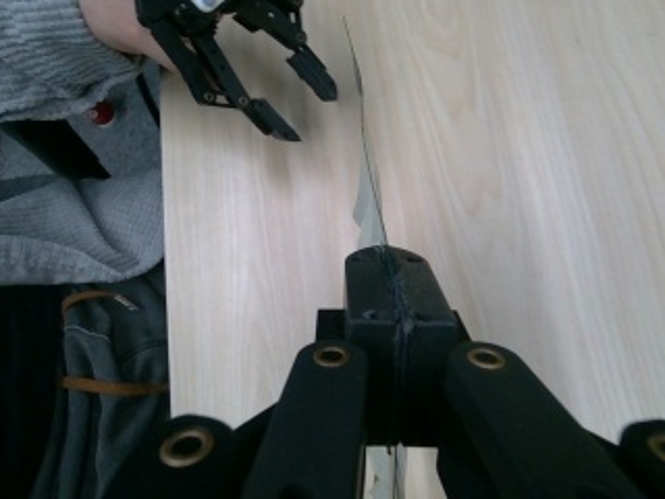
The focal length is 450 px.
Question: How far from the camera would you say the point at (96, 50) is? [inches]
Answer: 12.4 inches, roughly.

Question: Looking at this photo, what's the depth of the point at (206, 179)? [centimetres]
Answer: I'd estimate 36.6 centimetres.

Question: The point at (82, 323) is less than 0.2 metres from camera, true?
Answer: no

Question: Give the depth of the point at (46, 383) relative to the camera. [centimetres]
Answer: Maybe 38.5 centimetres.

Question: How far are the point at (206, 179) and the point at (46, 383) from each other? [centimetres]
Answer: 22.4 centimetres

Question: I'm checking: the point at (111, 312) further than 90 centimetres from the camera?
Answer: no

